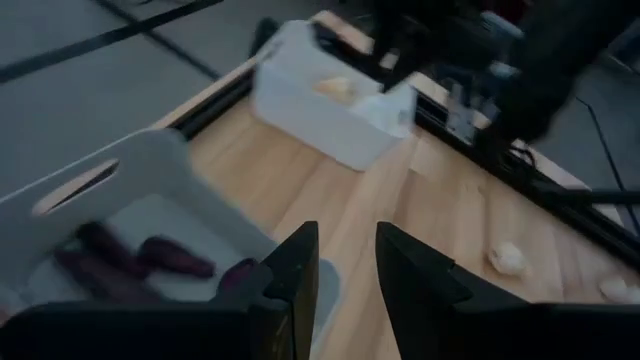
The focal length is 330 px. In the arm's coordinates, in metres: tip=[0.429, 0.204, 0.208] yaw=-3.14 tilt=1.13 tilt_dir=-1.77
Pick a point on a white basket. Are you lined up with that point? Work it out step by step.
White basket: at (354, 131)
Spot straight below the gripper: below the picture
Offset right in the picture ≈ 0.081 m
Offset up in the picture ≈ 0.243 m
Picture right, in the arm's axes = (cos(yaw), sin(yaw)) = (cos(-3.14), sin(-3.14)) = (-1.000, -0.002)
Picture up, in the arm's axes = (-sin(yaw), cos(yaw)) = (0.002, -1.000)
Move = offset right × picture right + offset up × picture up = 0.081 × (-1.000, -0.002) + 0.243 × (0.002, -1.000) = (-0.081, -0.243) m
New position = tip + move = (0.429, 0.204) + (-0.081, -0.243) = (0.348, -0.039) m
Length of the move = √((-0.081)² + (-0.243)²) = 0.256 m
Lined up (within 0.02 m)? 0.256 ≥ 0.02, so no
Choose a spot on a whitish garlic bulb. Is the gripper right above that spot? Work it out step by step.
Whitish garlic bulb: at (507, 260)
Spot straight below the gripper: below the picture
Offset right in the picture ≈ 0.317 m
Offset up in the picture ≈ 0.146 m
Picture right, in the arm's axes = (cos(yaw), sin(yaw)) = (cos(-3.14), sin(-3.14)) = (-1.000, -0.002)
Picture up, in the arm's axes = (-sin(yaw), cos(yaw)) = (0.002, -1.000)
Move = offset right × picture right + offset up × picture up = 0.317 × (-1.000, -0.002) + 0.146 × (0.002, -1.000) = (-0.317, -0.147) m
New position = tip + move = (0.429, 0.204) + (-0.317, -0.147) = (0.112, 0.057) m
Length of the move = √((-0.317)² + (-0.147)²) = 0.349 m
Lined up (within 0.02 m)? 0.349 ≥ 0.02, so no
